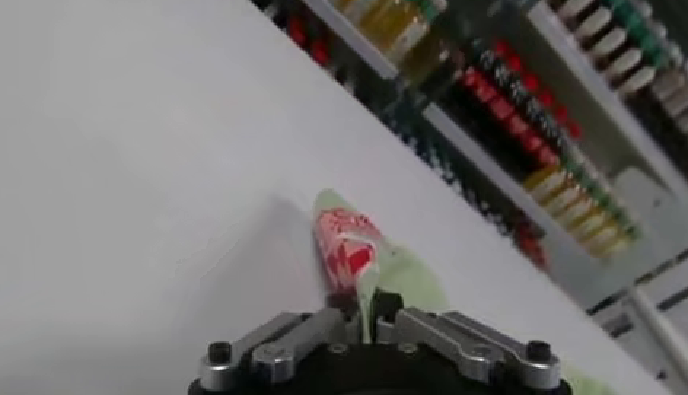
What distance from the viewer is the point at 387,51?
123.8cm

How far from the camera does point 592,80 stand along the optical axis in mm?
1292

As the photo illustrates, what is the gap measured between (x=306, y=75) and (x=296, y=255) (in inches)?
9.84

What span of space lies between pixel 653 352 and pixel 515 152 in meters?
0.65

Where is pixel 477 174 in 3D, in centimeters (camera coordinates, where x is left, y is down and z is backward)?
(-46.0, -8.2, -167.0)

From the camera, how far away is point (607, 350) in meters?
0.68

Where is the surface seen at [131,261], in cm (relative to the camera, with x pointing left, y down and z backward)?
(8.5, 2.6, -19.1)

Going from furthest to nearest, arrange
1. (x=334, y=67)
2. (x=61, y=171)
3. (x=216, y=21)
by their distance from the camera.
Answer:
1. (x=334, y=67)
2. (x=216, y=21)
3. (x=61, y=171)

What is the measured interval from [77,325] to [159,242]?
54mm

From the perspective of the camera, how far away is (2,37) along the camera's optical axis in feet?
0.69

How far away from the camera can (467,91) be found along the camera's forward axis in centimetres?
130.5

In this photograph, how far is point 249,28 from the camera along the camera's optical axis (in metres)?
0.44

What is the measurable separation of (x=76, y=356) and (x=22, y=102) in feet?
0.37

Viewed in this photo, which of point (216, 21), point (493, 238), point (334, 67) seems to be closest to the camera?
point (216, 21)

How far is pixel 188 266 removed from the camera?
212 millimetres

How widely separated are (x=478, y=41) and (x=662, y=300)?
7.363ft

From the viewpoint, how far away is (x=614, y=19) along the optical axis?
1.25 metres

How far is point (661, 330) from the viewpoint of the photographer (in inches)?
52.12

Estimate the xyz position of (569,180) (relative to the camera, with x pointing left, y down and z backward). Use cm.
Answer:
(-67.0, -5.3, -143.9)

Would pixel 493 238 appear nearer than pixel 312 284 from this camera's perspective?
No

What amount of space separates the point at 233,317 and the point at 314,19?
4.191 feet

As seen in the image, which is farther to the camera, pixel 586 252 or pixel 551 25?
pixel 586 252

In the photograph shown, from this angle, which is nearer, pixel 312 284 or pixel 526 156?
pixel 312 284
